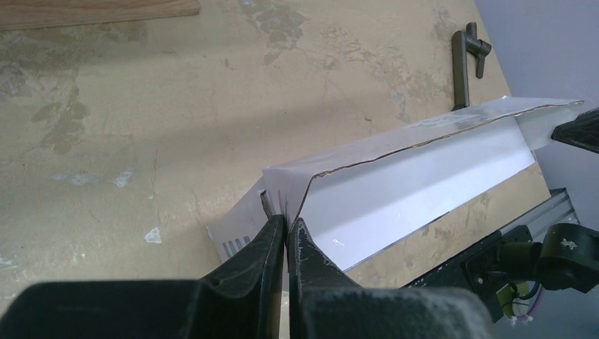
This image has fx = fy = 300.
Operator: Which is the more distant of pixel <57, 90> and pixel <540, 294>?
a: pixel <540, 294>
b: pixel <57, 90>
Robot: a
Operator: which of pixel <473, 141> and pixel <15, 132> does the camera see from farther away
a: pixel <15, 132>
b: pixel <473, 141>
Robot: a
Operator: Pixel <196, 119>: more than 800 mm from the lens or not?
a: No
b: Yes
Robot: a
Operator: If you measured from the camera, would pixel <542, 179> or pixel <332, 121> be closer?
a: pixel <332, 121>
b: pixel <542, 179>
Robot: a
